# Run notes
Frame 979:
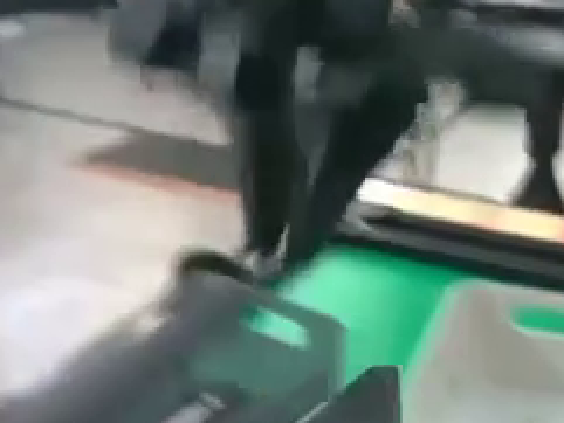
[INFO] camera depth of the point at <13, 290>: 2.52 m
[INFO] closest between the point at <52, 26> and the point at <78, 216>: the point at <78, 216>
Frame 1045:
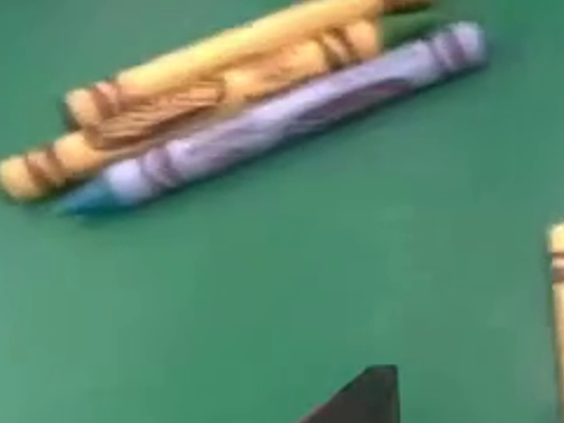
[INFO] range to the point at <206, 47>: 0.16 m
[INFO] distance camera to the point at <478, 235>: 0.14 m
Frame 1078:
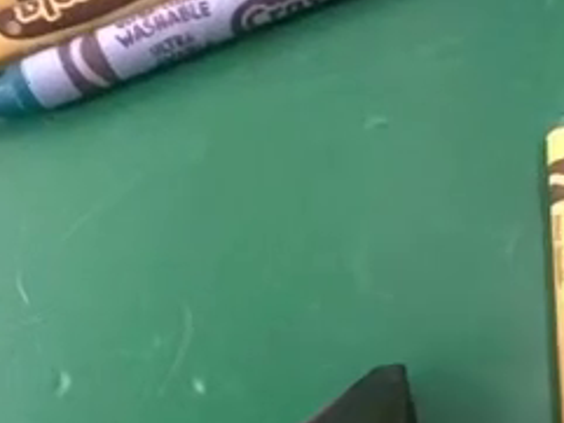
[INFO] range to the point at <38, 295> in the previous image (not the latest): 0.16 m
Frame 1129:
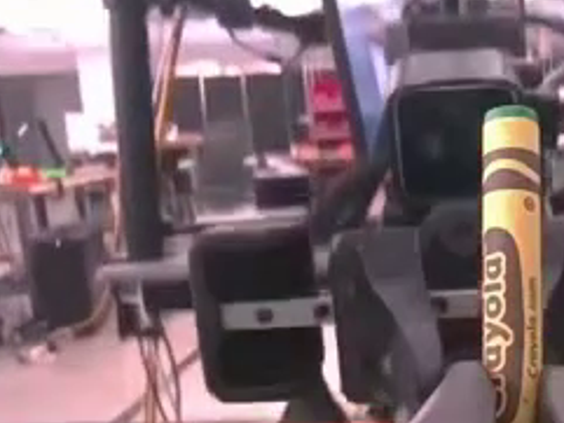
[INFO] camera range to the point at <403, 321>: 0.21 m
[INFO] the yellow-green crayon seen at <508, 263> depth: 0.10 m
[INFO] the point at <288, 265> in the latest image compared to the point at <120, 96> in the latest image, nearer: the point at <288, 265> in the latest image
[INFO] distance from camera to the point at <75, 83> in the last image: 5.30 m
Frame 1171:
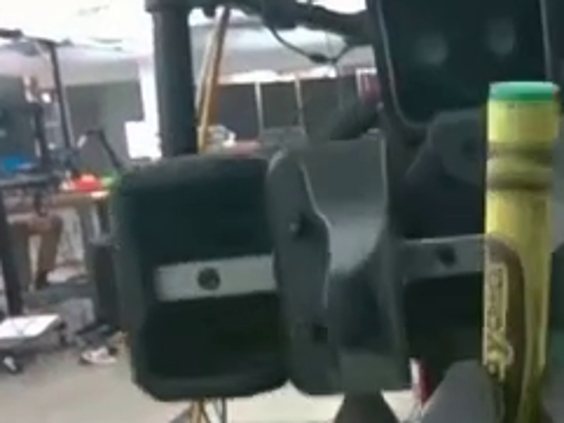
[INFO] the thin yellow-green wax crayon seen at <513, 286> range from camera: 0.09 m
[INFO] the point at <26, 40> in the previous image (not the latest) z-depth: 5.30 m
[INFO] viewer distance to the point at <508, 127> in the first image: 3.70 m
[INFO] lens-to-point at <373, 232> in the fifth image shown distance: 0.15 m
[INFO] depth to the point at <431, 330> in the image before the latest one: 0.20 m
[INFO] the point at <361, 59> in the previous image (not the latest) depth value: 0.95 m
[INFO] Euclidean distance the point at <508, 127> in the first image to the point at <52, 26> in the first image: 3.65 m
